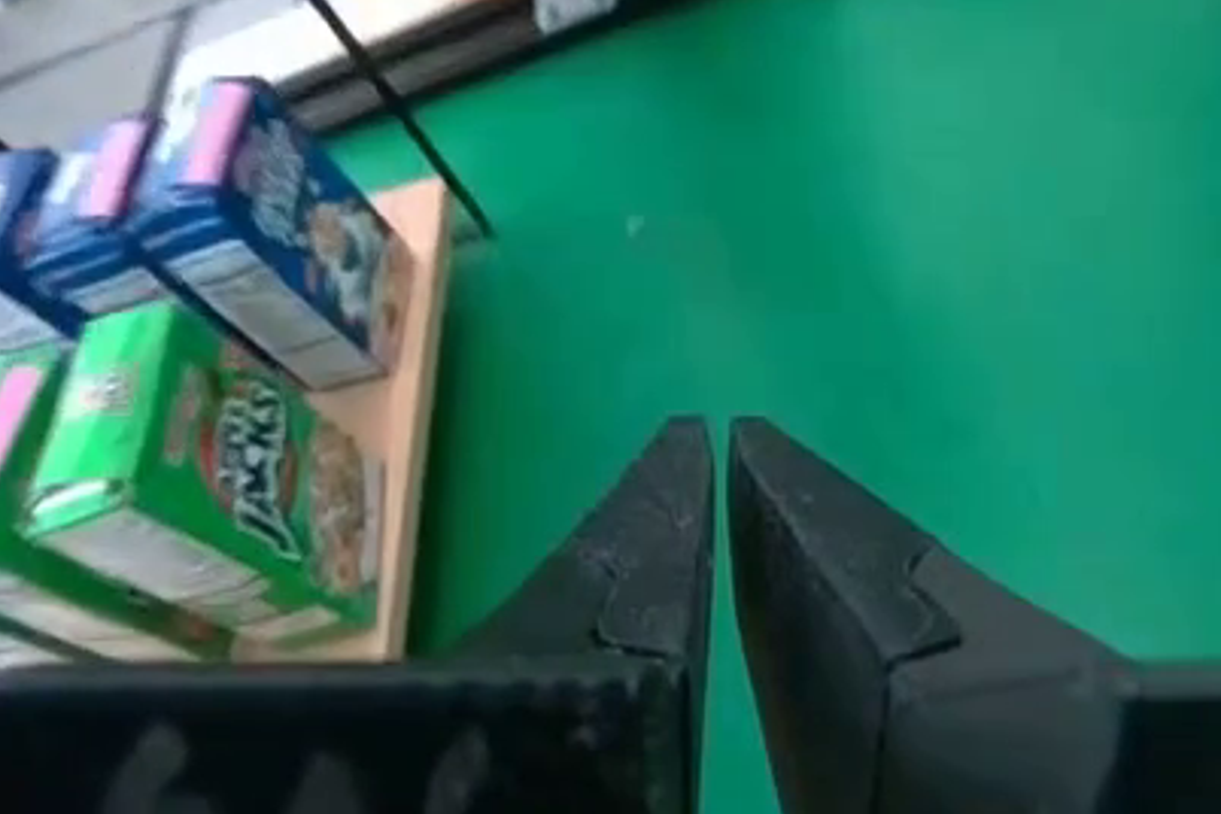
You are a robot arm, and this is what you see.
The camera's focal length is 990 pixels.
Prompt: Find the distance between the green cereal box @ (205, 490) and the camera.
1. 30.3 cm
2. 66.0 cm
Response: 1

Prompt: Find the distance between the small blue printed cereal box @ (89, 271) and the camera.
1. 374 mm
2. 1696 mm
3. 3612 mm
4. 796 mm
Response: 1

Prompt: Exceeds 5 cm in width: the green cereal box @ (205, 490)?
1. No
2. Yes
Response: 2

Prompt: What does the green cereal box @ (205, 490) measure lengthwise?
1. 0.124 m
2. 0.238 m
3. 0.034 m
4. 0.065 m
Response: 1

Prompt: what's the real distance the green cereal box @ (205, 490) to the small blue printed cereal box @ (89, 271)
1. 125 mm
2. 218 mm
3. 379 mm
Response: 1

